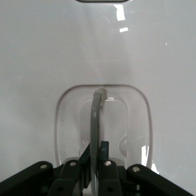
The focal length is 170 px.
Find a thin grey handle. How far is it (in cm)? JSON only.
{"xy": [96, 118], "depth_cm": 14.0}
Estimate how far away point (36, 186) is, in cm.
10.1
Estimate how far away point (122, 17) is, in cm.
14.9
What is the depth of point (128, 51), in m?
0.15
